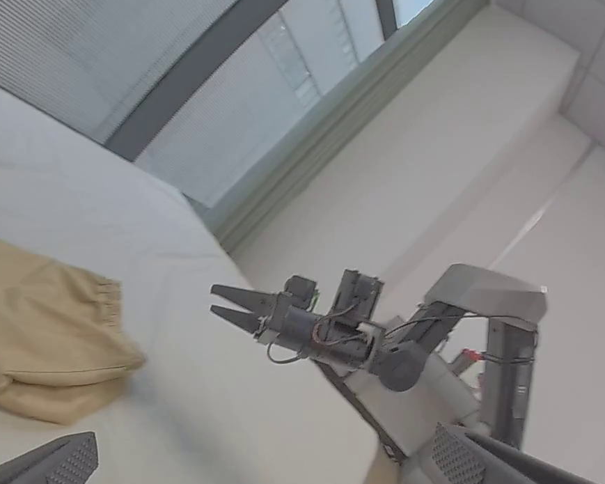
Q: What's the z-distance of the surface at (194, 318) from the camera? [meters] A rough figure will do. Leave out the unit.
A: 0.82
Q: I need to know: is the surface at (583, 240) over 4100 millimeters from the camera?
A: no
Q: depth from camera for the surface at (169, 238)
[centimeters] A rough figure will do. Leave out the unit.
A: 111
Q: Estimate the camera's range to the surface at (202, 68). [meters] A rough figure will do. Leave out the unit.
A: 1.40
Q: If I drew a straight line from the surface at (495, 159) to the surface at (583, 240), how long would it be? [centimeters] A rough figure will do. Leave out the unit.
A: 108
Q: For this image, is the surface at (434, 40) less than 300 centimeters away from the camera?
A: yes
